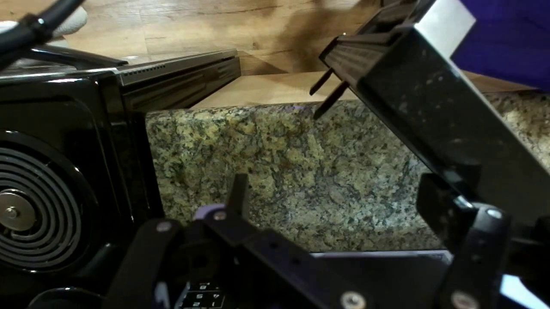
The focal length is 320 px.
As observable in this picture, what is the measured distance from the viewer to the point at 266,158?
45.2 centimetres

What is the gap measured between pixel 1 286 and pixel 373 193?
0.595 meters

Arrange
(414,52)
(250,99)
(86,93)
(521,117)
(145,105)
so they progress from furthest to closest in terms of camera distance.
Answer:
(250,99), (145,105), (521,117), (86,93), (414,52)

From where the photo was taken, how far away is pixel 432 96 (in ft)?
0.401

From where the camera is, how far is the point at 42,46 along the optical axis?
441 millimetres

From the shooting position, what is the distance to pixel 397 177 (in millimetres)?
449

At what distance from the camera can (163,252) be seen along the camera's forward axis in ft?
0.307

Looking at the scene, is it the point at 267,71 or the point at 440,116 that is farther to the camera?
the point at 267,71

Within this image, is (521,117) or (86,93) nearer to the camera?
(86,93)

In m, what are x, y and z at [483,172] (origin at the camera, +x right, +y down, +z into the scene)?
(0.087, 0.007, 0.133)

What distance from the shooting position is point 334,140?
43.6 centimetres

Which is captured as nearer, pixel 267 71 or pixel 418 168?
pixel 418 168

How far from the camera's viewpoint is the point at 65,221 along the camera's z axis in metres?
0.437

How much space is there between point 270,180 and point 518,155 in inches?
13.93

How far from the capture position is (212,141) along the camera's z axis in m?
0.449

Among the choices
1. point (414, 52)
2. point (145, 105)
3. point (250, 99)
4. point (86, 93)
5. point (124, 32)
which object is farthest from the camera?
point (124, 32)

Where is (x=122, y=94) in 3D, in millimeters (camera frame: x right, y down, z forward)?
(-204, -81, 418)

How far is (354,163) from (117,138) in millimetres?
318

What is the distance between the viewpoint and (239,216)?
0.375ft

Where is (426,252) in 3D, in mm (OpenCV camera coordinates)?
(213, 140, 449)

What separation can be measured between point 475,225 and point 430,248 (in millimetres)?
429

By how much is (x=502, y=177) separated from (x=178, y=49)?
1246 mm

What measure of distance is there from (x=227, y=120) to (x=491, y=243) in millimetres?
375
